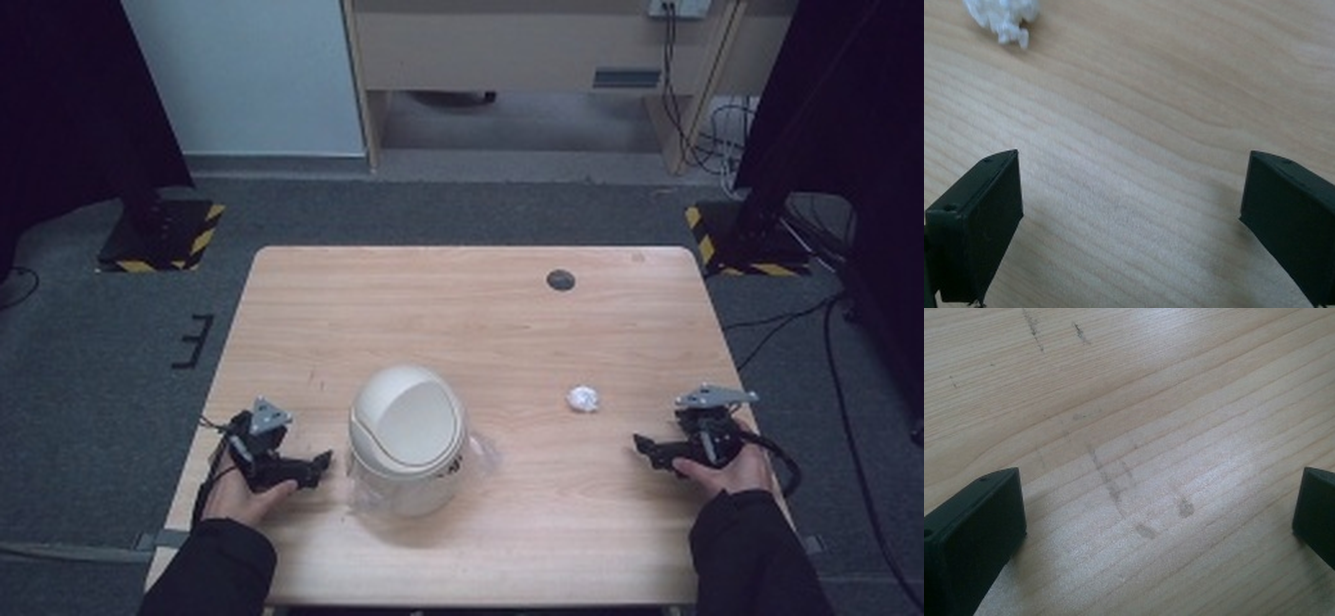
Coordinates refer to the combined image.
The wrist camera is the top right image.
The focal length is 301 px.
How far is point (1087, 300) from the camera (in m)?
0.106
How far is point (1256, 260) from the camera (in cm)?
11.0
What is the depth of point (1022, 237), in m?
0.115
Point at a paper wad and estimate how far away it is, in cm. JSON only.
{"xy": [1002, 4], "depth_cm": 13.4}
